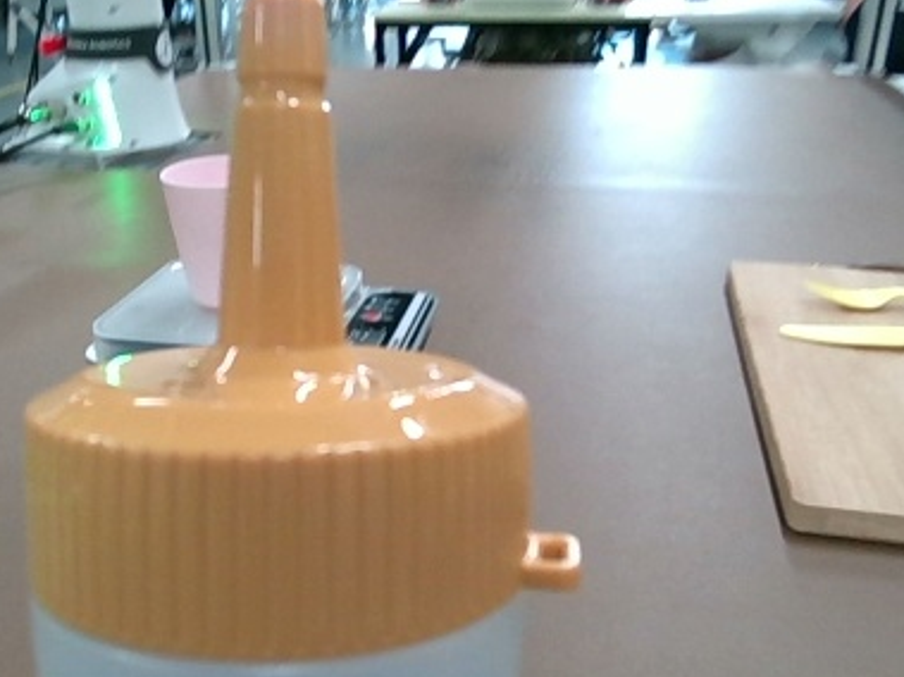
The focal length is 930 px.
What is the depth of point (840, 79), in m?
1.511
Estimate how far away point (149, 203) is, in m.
0.945
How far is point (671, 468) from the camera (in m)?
0.476
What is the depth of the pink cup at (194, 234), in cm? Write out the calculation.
Real size ≈ 9.0 cm
Edges: (194, 158), (194, 299)
Size in pixels = 299 - 158 = 141 px
Distance from the camera = focal length · real size / size in pixels = 930 · 9.0 / 141 = 59.4 cm
